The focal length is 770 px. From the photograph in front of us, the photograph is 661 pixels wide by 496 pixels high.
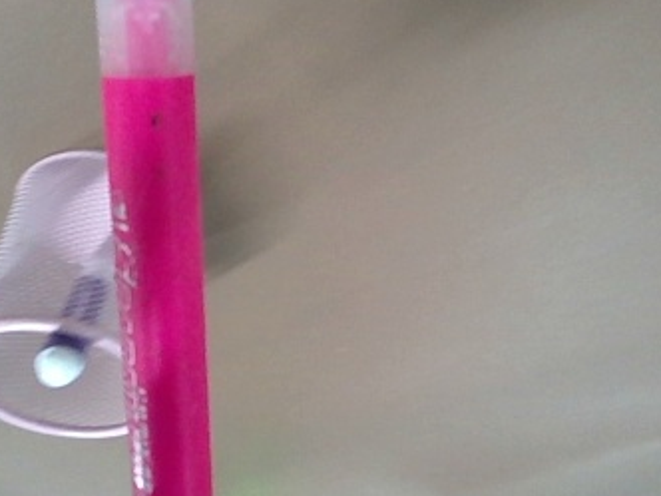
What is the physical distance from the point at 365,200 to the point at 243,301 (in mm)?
99

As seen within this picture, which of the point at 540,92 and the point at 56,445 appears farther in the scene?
the point at 56,445

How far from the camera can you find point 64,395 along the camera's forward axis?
1.089 ft

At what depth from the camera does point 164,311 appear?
0.125 meters

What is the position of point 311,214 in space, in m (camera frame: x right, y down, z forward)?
(-0.010, -0.015, 0.361)

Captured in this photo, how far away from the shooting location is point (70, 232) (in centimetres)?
31.3

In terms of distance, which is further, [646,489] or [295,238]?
[646,489]

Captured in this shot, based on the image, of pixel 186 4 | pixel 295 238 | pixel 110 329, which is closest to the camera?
pixel 186 4

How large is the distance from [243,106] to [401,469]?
0.343 m

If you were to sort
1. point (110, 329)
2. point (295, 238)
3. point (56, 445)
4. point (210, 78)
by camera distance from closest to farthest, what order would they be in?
point (110, 329) → point (210, 78) → point (295, 238) → point (56, 445)

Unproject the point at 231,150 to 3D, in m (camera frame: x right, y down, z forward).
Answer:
(-0.043, -0.042, 0.331)

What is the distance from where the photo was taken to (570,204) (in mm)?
355

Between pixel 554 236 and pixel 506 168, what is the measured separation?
0.051 meters

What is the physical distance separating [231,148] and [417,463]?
1.040ft

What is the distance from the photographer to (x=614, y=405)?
488 millimetres

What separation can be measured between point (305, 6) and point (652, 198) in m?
0.177

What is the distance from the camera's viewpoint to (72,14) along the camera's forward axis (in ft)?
0.917

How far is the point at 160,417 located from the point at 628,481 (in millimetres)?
517

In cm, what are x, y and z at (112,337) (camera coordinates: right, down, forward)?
(-8.2, 3.4, 28.1)

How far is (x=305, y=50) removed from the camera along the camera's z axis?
0.963 ft

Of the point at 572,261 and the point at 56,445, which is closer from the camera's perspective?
the point at 572,261

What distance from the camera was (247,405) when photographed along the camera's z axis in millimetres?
497

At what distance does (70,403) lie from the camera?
1.090 ft
